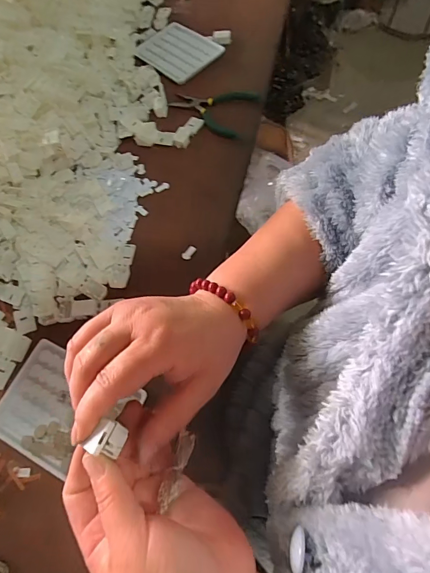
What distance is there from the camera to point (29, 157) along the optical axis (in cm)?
45.0

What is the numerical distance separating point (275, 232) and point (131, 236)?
0.20 m

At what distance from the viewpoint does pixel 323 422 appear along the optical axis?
21.1 centimetres

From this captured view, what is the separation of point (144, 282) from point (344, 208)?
0.22 m

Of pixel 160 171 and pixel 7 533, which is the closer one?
pixel 7 533

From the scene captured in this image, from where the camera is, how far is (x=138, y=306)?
0.791 ft

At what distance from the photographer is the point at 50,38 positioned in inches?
20.03

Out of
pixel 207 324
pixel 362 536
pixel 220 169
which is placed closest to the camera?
pixel 362 536

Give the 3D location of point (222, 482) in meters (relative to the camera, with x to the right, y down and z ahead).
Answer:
(0.006, 0.188, 0.388)

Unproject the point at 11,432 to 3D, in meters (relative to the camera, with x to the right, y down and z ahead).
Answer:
(-0.191, 0.136, 0.355)

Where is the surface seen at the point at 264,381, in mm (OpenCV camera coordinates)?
(51, 99, 422)

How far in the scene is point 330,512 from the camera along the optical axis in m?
0.21

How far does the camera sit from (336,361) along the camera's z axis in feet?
0.81

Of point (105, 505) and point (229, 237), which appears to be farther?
point (229, 237)

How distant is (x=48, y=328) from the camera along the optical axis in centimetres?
39.8

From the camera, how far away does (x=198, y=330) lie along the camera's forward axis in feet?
0.80

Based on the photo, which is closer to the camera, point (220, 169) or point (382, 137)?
point (382, 137)

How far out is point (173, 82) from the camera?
0.56 meters

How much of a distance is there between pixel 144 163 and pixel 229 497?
39.2 cm

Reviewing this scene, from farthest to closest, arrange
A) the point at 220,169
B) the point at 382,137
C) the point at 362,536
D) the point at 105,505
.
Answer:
the point at 220,169, the point at 382,137, the point at 105,505, the point at 362,536

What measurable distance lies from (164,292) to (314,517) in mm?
257

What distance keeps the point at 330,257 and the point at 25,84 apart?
44.3cm

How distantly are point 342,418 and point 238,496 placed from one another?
218 mm
